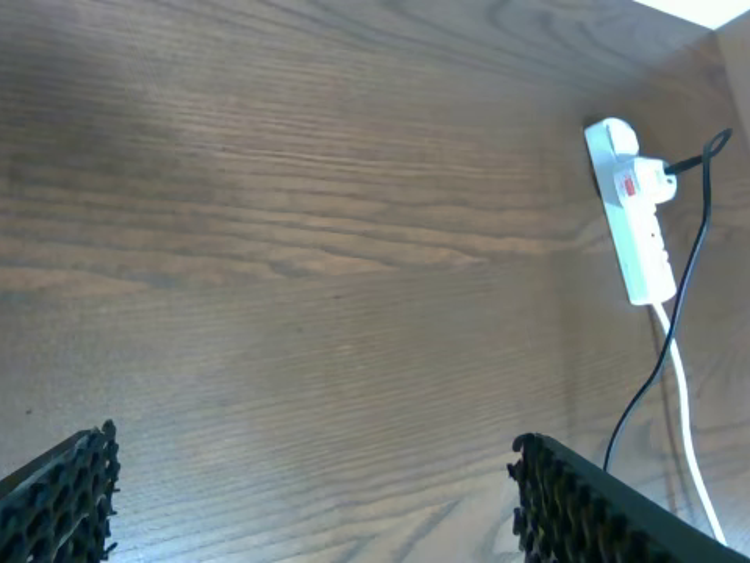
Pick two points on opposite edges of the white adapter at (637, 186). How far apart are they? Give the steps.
True span ≈ 20.3 cm
Edges: (619, 118), (668, 298)
Span in pixels = √((668 − 619)² + (298 − 118)²) = 187 px
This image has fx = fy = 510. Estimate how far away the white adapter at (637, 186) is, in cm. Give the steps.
Distance = focal length × true span / span in pixels = 510 × 20.3 / 187 = 55.4 cm
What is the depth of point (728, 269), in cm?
67.8
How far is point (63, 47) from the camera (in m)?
0.307
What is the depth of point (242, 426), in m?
0.313
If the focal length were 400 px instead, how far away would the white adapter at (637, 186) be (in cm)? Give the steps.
Distance = focal length × true span / span in pixels = 400 × 20.3 / 187 = 43.4 cm
